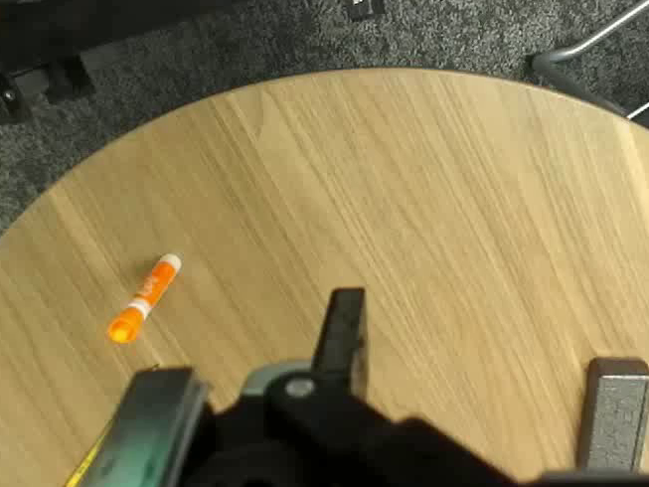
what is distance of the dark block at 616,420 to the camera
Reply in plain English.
Estimated at 63.0 centimeters.
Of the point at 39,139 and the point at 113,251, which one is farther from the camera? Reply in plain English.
I'd go with the point at 39,139.
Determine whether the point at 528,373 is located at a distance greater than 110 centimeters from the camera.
no
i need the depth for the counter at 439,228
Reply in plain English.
About 60.9 centimeters from the camera.
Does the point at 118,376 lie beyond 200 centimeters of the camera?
no
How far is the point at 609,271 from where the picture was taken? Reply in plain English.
Looks like 60.2 centimeters.
